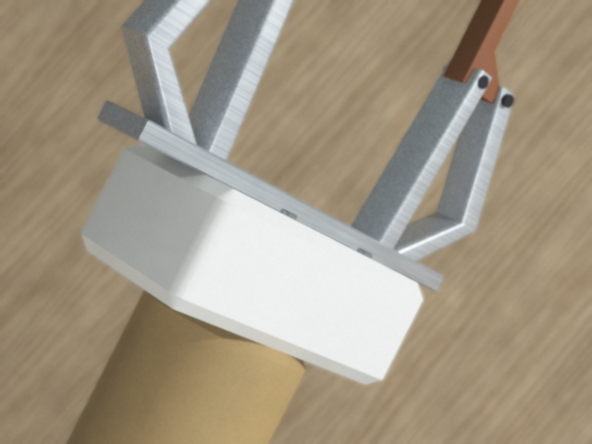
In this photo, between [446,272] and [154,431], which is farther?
[446,272]

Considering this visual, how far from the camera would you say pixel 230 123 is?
0.333 meters

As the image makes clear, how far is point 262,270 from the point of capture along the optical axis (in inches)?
13.00

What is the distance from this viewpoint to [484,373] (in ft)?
4.195

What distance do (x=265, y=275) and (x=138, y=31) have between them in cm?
7.3

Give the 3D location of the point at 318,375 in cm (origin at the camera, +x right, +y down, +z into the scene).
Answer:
(2.4, 15.9, 127.8)

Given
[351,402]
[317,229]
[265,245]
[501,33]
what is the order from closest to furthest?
1. [265,245]
2. [317,229]
3. [501,33]
4. [351,402]

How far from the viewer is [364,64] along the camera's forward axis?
1307 mm

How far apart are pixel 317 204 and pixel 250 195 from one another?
0.953 metres

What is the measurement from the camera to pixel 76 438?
35.4 cm

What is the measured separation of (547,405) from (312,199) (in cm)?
32.4

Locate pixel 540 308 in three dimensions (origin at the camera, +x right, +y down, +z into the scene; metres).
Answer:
(0.255, 0.090, 1.285)

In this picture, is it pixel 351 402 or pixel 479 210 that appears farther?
pixel 351 402

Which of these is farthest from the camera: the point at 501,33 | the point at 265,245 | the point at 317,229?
the point at 501,33

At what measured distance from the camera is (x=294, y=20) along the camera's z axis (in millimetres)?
1311

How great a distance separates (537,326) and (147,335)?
98.4cm

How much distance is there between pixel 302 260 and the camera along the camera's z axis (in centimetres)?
33.8

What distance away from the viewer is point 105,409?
34.7cm

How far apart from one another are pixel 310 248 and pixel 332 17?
999 millimetres

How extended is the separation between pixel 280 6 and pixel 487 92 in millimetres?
95

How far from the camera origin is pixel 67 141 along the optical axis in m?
1.299

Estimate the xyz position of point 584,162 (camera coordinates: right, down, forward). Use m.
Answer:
(0.304, -0.063, 1.298)

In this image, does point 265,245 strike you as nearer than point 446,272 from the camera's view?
Yes
